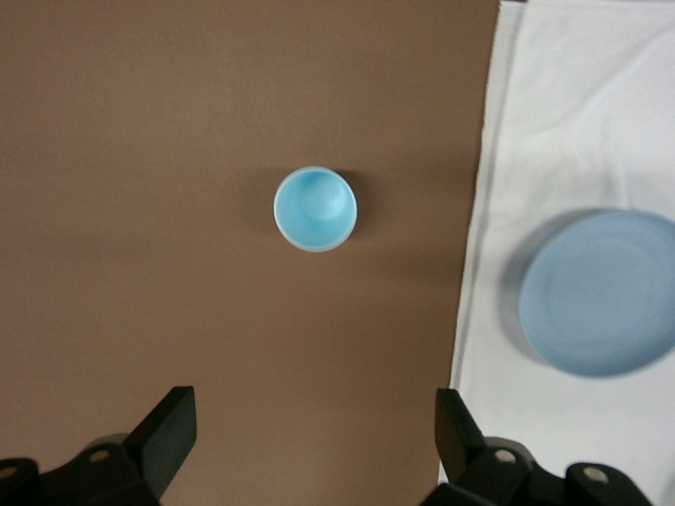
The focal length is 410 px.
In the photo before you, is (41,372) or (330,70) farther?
(41,372)

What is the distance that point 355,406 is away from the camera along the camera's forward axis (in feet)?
1.705

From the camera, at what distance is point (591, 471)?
96mm

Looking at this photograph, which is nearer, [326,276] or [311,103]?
[311,103]

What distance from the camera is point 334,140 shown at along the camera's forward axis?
0.434 meters

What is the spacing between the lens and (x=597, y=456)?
1.709 ft

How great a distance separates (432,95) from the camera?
0.417 m

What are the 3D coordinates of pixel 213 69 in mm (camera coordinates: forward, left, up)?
(420, 132, 195)

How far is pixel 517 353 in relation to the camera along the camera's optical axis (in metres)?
0.488

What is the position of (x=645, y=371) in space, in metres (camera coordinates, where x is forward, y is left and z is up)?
(0.486, -0.366, -0.137)

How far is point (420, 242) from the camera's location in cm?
46.0

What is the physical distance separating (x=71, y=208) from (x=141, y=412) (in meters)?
0.276

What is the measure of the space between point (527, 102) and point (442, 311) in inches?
9.51

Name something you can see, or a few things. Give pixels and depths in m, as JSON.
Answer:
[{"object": "blue plate", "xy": [602, 292], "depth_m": 0.459}, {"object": "cup", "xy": [315, 209], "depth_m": 0.433}]

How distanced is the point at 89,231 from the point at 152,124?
0.149 meters

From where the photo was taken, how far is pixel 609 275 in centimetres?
45.4

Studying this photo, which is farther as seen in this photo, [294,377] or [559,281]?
[294,377]

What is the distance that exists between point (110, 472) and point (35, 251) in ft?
1.631
